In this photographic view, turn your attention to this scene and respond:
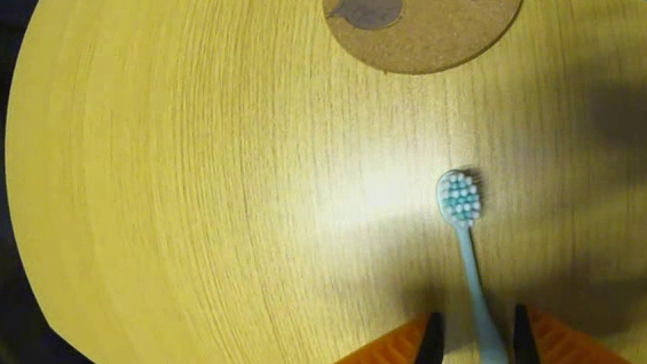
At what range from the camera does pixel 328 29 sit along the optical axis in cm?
14.1

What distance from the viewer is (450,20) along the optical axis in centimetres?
11.7

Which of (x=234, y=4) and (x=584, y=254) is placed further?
(x=234, y=4)

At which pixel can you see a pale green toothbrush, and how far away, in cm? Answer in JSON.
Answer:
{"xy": [471, 283], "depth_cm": 12.3}

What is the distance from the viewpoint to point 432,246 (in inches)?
5.13

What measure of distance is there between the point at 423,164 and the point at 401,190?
1.4cm

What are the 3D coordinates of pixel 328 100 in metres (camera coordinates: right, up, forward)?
(0.001, 0.036, 0.142)

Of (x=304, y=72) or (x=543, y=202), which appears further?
(x=304, y=72)

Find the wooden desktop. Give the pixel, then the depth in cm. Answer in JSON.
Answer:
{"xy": [205, 123], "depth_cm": 17.0}

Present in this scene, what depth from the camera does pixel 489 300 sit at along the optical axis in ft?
0.41

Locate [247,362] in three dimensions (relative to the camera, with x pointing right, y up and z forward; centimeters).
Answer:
(-5.3, -10.9, 18.0)

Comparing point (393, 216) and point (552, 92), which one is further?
point (393, 216)

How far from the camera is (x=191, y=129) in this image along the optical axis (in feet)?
0.57

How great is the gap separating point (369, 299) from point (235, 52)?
0.446 feet

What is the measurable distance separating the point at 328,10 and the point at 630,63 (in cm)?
12.4

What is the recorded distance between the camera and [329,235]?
14.7 cm

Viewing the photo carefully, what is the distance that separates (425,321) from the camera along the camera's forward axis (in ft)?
0.42

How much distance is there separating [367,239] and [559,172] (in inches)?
3.09

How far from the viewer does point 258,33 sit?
156 mm
